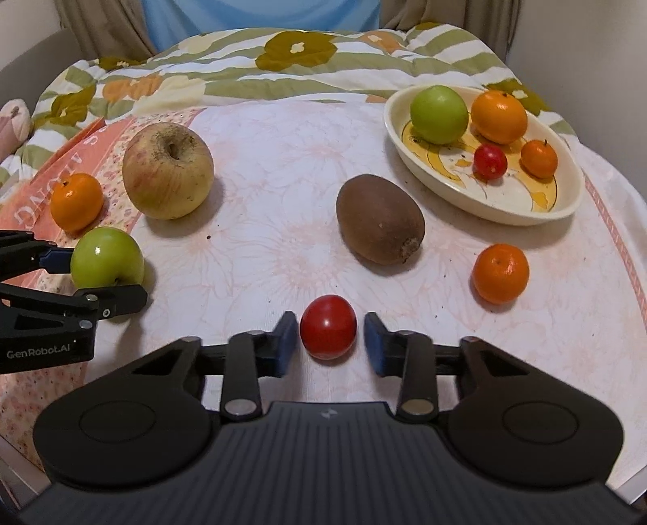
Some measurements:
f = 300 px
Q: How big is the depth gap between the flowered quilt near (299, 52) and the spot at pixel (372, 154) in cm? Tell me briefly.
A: About 51.1 cm further away.
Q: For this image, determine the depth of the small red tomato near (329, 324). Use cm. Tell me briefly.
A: About 14.3 cm.
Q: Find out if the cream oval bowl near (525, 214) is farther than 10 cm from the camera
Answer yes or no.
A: Yes
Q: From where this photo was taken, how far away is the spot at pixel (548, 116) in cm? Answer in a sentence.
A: The spot at pixel (548, 116) sits about 58.3 cm away.
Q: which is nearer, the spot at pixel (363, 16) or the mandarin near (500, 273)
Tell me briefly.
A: Closer: the mandarin near (500, 273)
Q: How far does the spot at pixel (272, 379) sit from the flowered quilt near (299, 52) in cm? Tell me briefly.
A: Somewhere around 90.8 cm.
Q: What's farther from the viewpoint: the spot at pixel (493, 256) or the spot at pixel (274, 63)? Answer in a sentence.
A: It would be the spot at pixel (274, 63).
